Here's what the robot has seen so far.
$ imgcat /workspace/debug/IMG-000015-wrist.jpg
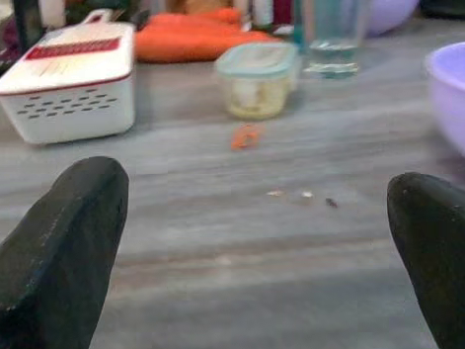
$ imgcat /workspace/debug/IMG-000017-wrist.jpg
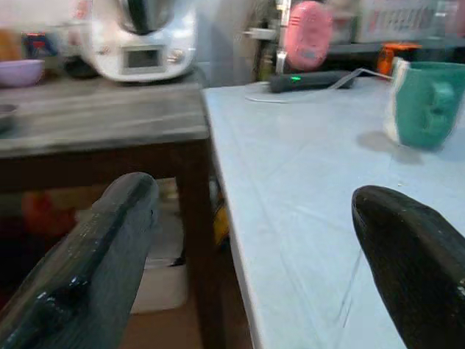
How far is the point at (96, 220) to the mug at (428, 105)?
35.9 centimetres.
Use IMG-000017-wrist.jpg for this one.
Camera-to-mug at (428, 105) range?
31.9 centimetres.
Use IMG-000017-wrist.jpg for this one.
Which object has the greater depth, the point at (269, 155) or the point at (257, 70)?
The point at (257, 70).
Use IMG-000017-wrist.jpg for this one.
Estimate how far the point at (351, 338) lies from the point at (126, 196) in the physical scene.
13.7 centimetres.
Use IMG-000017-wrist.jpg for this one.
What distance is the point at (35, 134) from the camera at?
47.5 centimetres.
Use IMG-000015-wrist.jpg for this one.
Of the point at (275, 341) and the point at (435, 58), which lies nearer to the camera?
The point at (275, 341).
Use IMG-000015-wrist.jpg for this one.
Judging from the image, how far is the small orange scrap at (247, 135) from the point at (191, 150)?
4.6 centimetres.
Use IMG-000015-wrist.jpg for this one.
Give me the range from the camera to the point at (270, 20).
60.7 centimetres.
